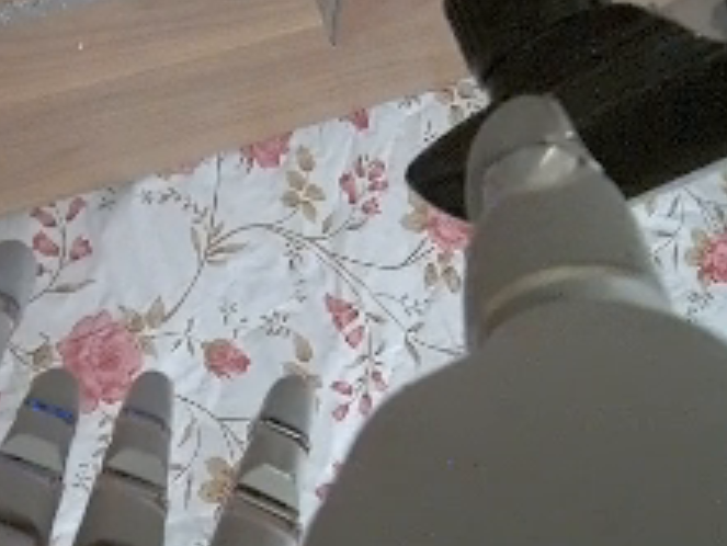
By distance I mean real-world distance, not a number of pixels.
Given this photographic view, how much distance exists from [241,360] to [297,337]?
0.06 meters

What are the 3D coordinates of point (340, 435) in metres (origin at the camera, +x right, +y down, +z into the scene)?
(-0.024, 0.146, 0.710)

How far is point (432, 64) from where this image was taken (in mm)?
787

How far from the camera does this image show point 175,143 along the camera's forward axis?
25.76 inches

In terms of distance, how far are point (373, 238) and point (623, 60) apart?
604mm

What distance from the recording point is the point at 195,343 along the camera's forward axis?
26.59 inches

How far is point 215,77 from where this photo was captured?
0.59 meters

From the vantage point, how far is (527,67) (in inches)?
7.31

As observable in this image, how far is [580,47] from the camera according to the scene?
183mm

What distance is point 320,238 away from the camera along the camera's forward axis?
0.76 m

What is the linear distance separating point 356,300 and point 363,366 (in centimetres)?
6.2

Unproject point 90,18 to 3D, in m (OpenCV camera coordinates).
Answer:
(-0.169, -0.145, 0.449)

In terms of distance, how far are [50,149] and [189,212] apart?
6.77 inches

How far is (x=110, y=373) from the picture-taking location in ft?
2.08

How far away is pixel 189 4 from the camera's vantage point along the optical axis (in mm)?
491

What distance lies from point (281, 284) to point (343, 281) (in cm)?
6.6

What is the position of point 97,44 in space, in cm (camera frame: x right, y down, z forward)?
(-17.5, -13.8, 47.5)
